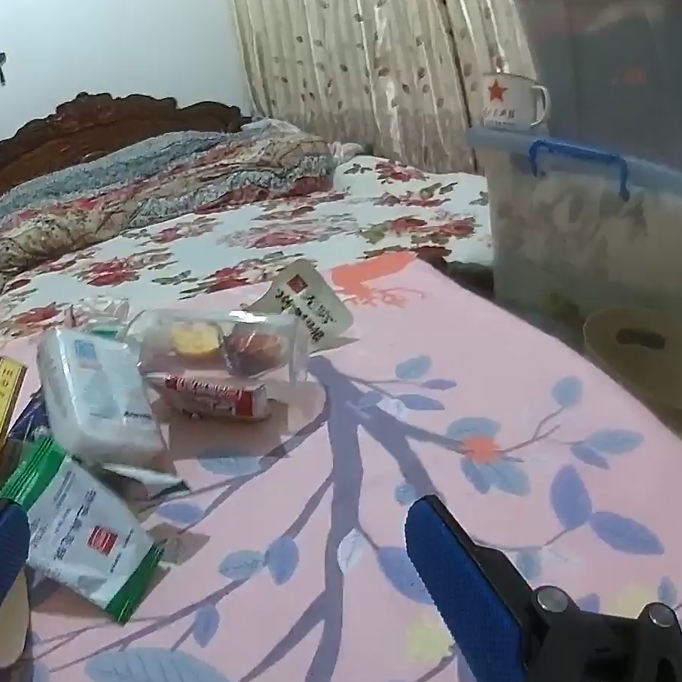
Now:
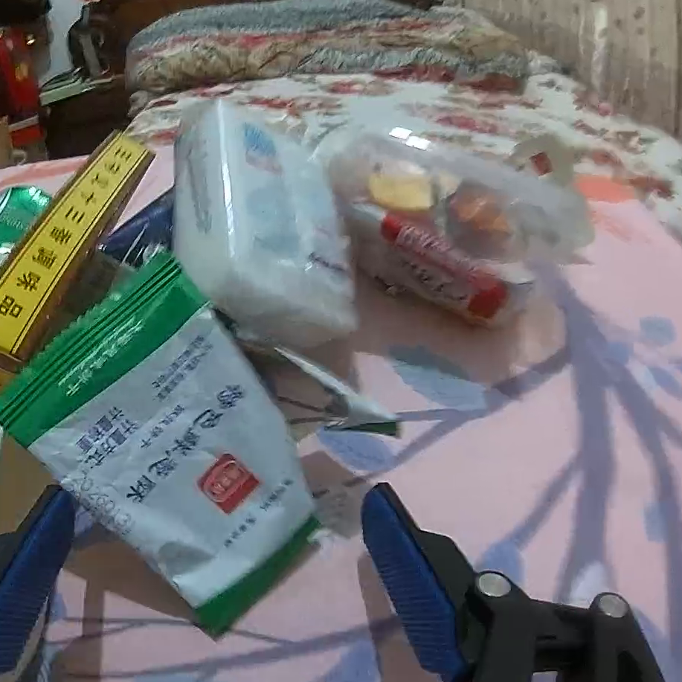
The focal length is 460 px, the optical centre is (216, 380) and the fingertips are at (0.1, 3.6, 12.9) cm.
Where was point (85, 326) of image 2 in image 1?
[12, 482]
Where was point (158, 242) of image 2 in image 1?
[40, 425]
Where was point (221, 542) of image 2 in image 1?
[108, 571]
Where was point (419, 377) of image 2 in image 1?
[216, 463]
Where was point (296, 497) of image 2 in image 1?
[139, 538]
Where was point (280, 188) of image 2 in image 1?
[102, 379]
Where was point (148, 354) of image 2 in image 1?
[46, 487]
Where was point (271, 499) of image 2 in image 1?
[126, 541]
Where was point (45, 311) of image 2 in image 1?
out of view
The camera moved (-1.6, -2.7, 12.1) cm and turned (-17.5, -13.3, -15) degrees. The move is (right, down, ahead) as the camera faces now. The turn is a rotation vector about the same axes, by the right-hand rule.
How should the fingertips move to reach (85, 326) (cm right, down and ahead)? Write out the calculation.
Same point in image 1: (12, 482)
Lens distortion: too large to triangulate
Estimated depth ~ 11.6 cm
Right of the camera = (x - centre x) * depth / focal length = (85 - 216) * 11.6 / 460 = -3.3 cm
Down from the camera = (y - centre y) * depth / focal length = (326 - 380) * 11.6 / 460 = -1.4 cm
From the fingertips = (right, down, depth) - fingertips = (-3.3, -1.4, 11.6) - (0.1, 3.6, 12.9) = (-3.4, -5.0, -1.3) cm
If I closed now, would that point be between the fingertips? no
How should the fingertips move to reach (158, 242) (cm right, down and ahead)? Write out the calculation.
Same point in image 1: (40, 425)
Lens distortion: too large to triangulate
Estimated depth ~ 16.3 cm
Right of the camera ~ -2.2 cm
Down from the camera ~ -5.1 cm
From the fingertips = (right, down, depth) - fingertips = (-2.2, -5.1, 16.3) - (0.1, 3.6, 12.9) = (-2.3, -8.7, 3.4) cm
If I closed now, would that point be between the fingertips? no
